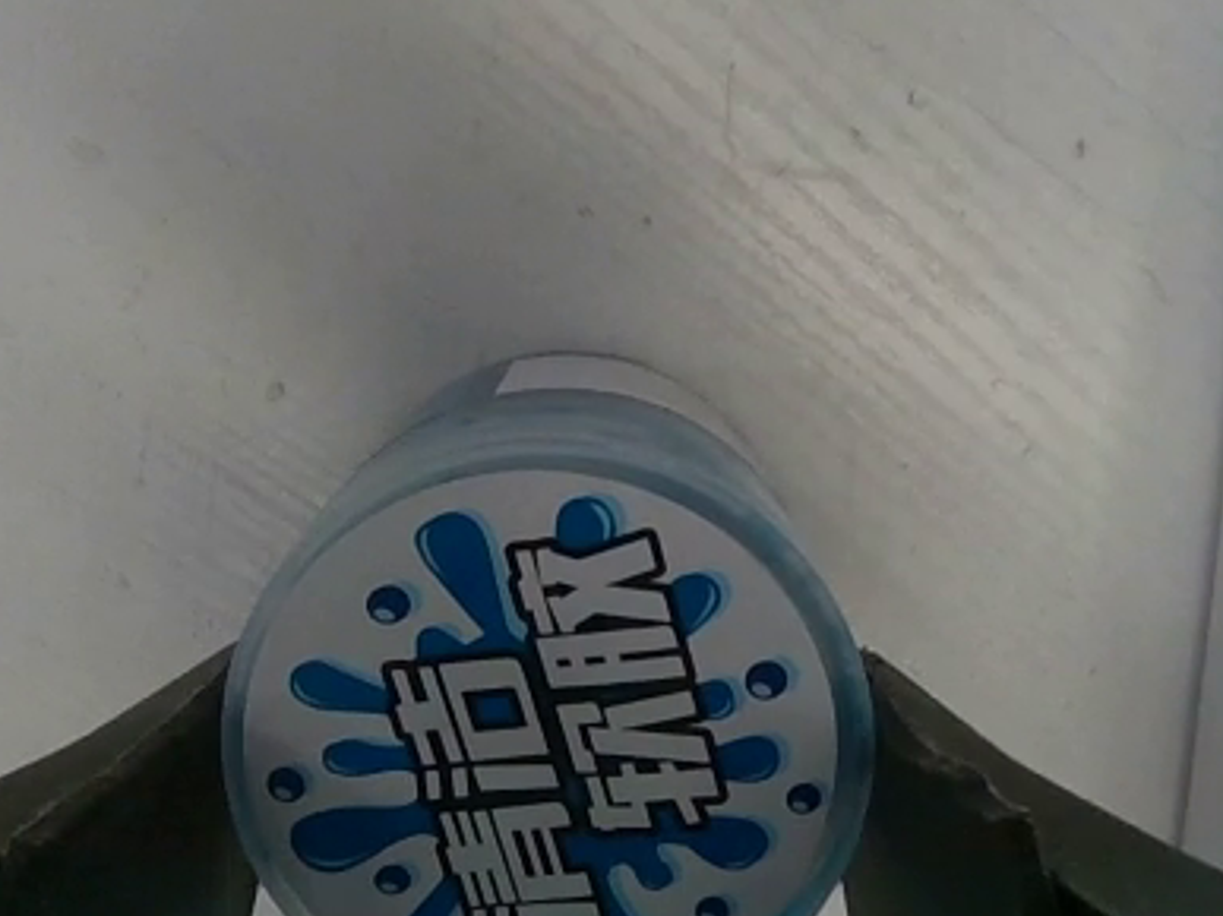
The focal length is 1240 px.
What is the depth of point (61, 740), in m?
0.195
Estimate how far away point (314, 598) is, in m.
0.117
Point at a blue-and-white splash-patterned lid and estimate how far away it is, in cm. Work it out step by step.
Pixel: (551, 788)
Edges: (229, 751), (864, 751)
Apparent span = 864 - 229 = 635 px
Actual span ≈ 6.2 cm
Depth = focal length * actual span / apparent span = 1240 * 6.2 / 635 = 12.1 cm
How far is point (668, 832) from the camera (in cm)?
12.3
